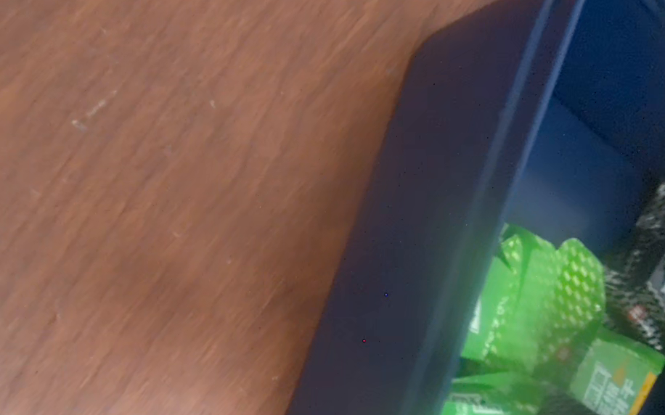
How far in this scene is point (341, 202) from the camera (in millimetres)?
151

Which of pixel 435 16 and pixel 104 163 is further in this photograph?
pixel 435 16

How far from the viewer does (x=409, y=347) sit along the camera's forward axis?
10.8cm

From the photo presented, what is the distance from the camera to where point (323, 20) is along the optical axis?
14.8 cm

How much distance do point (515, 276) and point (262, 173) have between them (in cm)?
8.7

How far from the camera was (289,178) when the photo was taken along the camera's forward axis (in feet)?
0.472

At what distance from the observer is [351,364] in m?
0.125

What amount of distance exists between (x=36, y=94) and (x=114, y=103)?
0.63 inches

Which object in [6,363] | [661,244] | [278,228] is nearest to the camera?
[6,363]

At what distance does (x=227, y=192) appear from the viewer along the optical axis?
136mm

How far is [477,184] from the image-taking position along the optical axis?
11.0 cm

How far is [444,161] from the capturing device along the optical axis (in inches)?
4.86

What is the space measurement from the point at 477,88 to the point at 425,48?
0.124 ft

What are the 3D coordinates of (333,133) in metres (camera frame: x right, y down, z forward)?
(0.001, -0.020, 0.150)

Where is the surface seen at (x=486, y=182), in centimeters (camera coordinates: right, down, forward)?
(3.4, -0.5, 10.9)

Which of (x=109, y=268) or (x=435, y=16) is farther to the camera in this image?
(x=435, y=16)

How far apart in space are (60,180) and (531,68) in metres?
0.111
